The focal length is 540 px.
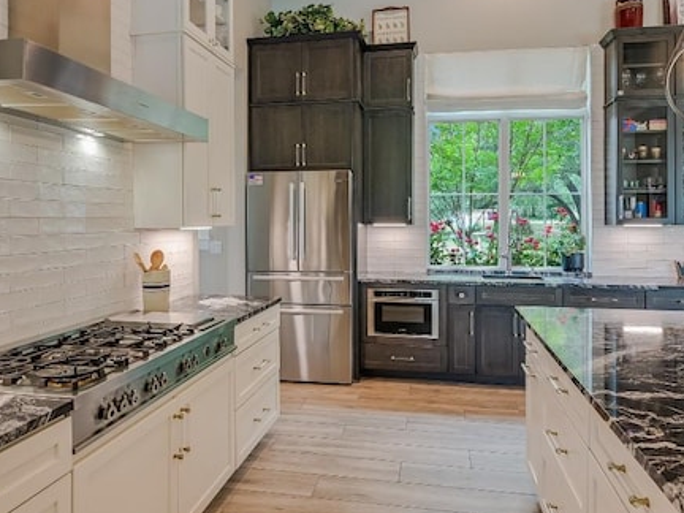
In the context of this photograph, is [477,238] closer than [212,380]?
No

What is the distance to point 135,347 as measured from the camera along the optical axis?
6.83ft

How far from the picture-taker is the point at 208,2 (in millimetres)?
3137

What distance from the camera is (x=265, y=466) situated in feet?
10.1

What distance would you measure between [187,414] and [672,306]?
3.83 meters

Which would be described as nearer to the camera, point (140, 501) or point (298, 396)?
point (140, 501)

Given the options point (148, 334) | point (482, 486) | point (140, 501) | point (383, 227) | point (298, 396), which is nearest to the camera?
point (140, 501)

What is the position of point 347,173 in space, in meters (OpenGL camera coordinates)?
(0.05, 0.71, -4.58)

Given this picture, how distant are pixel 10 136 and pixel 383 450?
2588mm

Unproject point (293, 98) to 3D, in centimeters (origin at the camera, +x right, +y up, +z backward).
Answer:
(-43, 141, -476)

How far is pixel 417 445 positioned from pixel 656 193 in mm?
3081

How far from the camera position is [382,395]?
4.41 m

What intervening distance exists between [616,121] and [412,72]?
183cm

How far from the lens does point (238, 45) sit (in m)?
4.61

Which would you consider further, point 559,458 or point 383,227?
point 383,227

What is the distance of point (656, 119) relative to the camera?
4.57 metres

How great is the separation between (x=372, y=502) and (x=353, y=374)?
205 cm

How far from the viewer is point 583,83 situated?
4869mm

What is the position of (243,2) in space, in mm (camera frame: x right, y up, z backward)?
(-873, 2242, -4667)

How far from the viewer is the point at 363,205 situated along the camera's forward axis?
4.98 meters

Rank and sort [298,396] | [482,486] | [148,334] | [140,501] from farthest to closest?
[298,396]
[482,486]
[148,334]
[140,501]

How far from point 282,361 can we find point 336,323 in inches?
23.5

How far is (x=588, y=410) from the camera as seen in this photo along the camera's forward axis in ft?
5.36
